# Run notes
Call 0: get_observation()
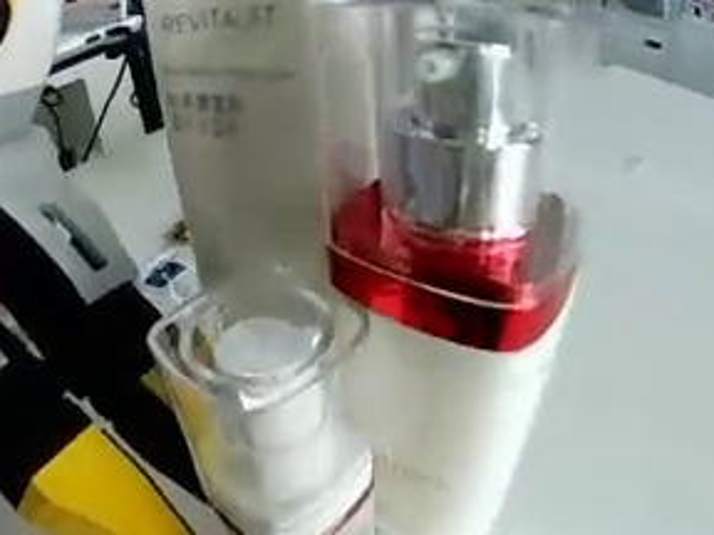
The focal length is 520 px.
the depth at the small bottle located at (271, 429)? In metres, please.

0.071

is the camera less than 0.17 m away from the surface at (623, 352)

no

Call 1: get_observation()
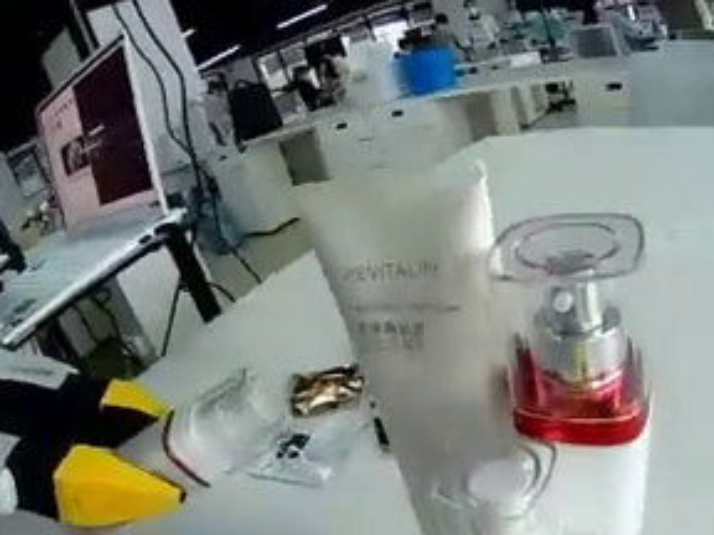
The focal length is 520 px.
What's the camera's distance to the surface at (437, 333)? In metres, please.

0.143

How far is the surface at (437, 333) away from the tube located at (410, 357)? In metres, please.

0.013

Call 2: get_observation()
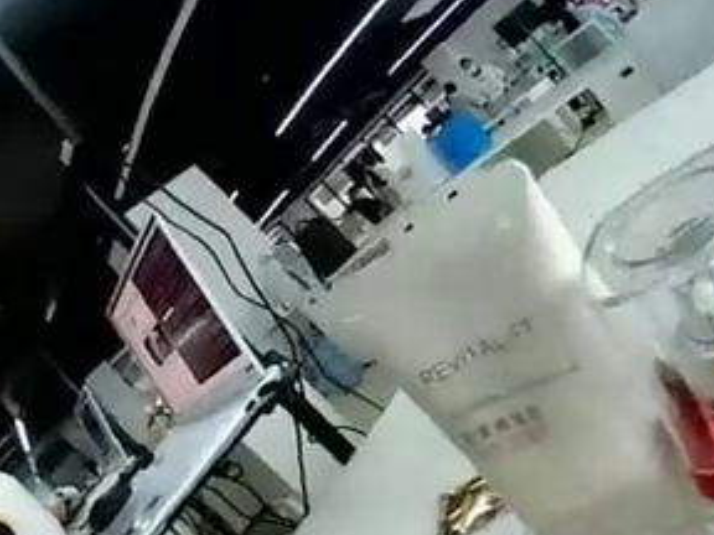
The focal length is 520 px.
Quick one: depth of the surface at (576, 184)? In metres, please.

0.829

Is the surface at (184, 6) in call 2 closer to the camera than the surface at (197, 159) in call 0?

no

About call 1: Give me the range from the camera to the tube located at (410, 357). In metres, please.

0.150

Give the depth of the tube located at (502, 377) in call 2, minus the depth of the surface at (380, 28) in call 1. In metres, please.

-4.936

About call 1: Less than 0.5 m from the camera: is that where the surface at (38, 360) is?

yes

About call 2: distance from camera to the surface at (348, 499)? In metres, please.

0.482

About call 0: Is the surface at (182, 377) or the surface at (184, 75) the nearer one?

surface at (182, 377)

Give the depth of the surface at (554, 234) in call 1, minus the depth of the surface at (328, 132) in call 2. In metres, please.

-4.915

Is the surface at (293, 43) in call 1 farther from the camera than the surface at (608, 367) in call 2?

yes

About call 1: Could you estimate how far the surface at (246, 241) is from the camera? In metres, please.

3.868

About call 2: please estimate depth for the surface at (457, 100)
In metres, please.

4.835

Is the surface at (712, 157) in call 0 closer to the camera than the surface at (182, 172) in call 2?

yes

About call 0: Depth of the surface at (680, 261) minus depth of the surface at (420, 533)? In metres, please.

0.204

